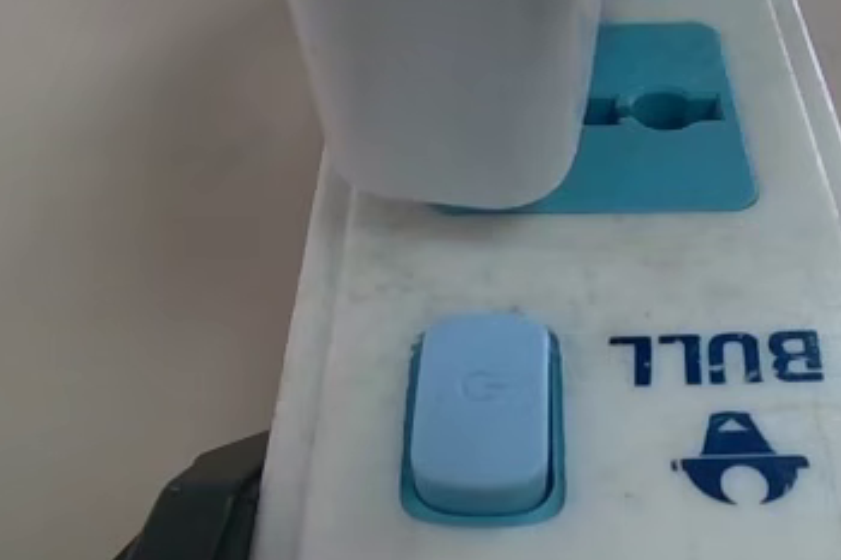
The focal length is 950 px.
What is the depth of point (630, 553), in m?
0.072
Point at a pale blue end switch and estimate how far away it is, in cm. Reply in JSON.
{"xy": [484, 419], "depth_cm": 7.6}
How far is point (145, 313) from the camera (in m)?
0.126
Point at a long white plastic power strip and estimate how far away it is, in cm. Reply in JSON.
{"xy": [683, 503], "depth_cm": 7.5}
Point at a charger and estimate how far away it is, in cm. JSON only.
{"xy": [431, 1], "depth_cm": 7.0}
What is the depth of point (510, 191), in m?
0.089
